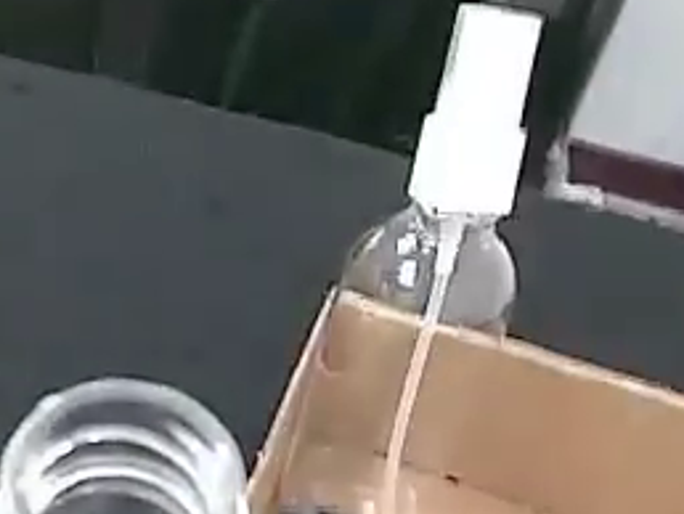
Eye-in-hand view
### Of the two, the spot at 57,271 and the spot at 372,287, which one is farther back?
the spot at 57,271

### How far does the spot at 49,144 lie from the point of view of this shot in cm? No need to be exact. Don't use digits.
forty-one centimetres

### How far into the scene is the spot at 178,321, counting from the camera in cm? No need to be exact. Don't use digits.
thirty-six centimetres

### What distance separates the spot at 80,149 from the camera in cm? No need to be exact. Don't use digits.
forty-one centimetres

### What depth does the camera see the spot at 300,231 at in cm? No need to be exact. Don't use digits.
forty-one centimetres

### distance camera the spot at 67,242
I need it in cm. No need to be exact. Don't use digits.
thirty-eight centimetres

